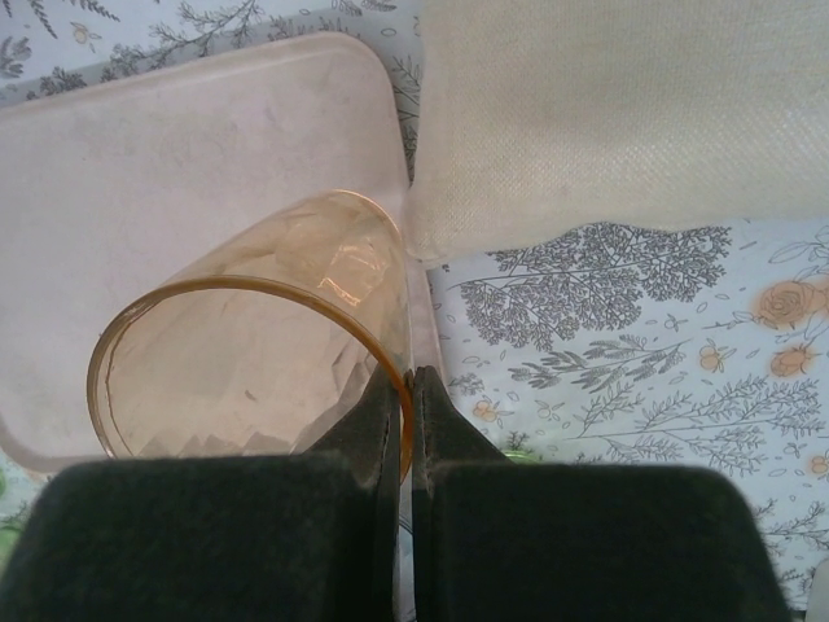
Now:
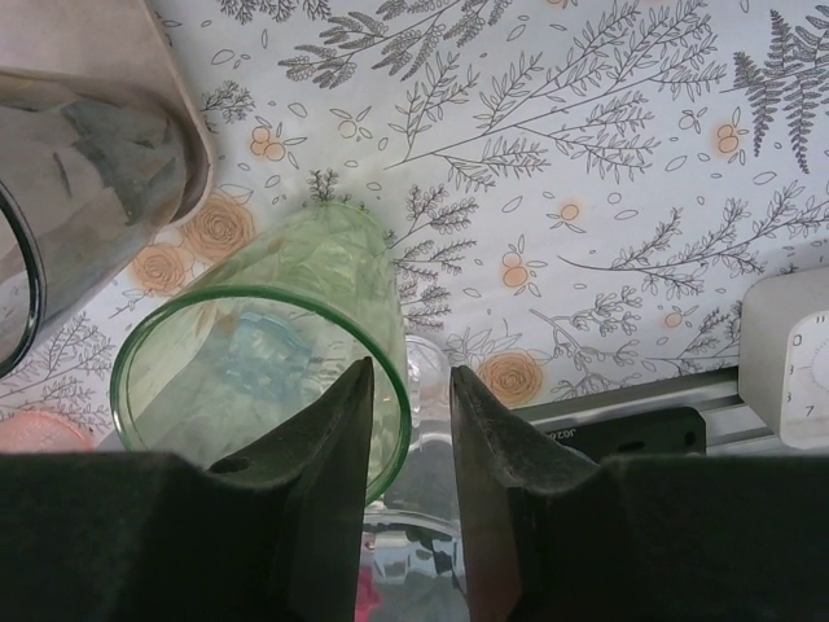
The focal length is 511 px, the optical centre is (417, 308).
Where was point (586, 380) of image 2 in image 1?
hidden
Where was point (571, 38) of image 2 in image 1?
[715, 389]
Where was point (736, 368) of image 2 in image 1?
[806, 612]
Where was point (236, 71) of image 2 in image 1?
[477, 369]
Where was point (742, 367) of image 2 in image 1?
[812, 616]
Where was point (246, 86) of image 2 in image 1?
[482, 378]
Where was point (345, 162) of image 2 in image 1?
[536, 431]
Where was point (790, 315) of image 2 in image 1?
out of view
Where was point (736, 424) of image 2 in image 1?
out of view
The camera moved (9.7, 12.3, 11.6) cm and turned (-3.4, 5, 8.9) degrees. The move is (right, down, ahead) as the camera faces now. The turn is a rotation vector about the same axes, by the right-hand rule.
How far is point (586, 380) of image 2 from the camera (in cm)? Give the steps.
Match in image 1: hidden, so can't triangulate
Depth by eye ≈ 30.0 cm
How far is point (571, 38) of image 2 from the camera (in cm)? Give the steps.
Match in image 1: (715, 389)
Lens distortion: small
Corrected for the turn = (715, 389) rotated by (3.4, -5, -8.9) degrees = (663, 314)
Parallax in y = 314 - 38 = 276 px
Pixels from centre = 314 - 308 = 6 px
Depth = (focal length × move down - pixels from centre × move ahead) / parallax = (511 × 12.3 - 6 × 11.6) / 276 = (6285.3 - 69.6) / 276 = 6215.7 / 276 = 22.5 cm
